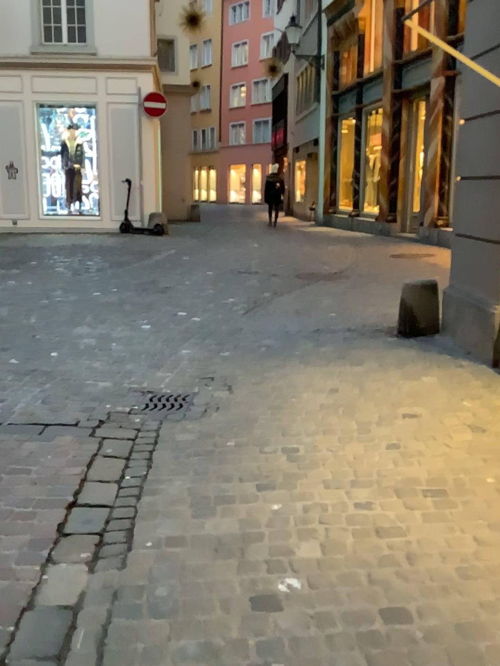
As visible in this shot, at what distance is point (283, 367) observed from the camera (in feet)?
15.9

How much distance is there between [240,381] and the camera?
4.57 metres

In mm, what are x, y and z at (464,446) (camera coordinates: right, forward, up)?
(980, 3429, -515)

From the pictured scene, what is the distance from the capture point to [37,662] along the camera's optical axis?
1.98m

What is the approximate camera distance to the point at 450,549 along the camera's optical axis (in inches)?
98.5

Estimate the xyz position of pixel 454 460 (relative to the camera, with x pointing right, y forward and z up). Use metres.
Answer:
(0.89, 3.27, -0.55)

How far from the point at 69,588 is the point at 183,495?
76cm

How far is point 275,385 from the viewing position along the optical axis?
14.7 feet

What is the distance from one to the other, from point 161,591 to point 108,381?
237cm

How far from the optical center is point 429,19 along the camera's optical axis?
12.5 ft

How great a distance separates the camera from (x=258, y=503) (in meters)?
2.94

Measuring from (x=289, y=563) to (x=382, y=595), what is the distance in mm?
344

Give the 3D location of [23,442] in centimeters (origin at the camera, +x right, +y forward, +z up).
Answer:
(-108, 356, -52)

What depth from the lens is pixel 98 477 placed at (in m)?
3.19

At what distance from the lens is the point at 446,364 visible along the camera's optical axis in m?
4.83
